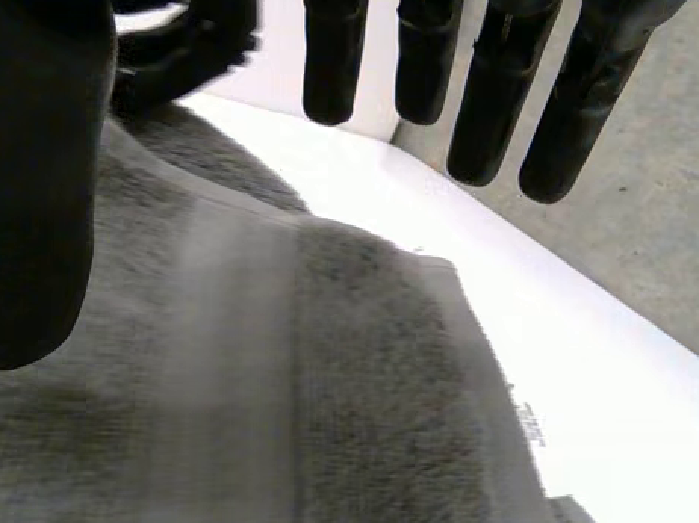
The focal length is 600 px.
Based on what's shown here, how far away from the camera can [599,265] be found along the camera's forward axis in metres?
0.672

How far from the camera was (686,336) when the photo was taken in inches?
23.51

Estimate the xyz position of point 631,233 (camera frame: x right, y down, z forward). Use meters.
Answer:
(0.301, -0.029, 0.649)

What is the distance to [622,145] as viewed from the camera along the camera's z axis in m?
0.665

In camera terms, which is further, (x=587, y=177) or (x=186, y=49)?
(x=587, y=177)

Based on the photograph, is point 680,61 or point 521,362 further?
point 680,61

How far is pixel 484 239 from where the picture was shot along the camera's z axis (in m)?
0.636

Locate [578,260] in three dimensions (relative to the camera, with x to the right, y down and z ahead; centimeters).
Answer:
(26.0, 0.0, 69.0)

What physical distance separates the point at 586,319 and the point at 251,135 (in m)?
0.373

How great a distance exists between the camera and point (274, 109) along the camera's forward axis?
0.782 metres

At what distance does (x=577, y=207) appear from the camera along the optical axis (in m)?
0.699

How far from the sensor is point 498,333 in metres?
0.423

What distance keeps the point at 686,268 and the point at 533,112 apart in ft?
0.868

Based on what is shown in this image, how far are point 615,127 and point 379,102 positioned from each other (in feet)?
1.087

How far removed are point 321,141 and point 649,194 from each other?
1.219ft

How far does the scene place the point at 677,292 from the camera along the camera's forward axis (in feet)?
1.995

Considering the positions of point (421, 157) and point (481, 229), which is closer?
point (481, 229)
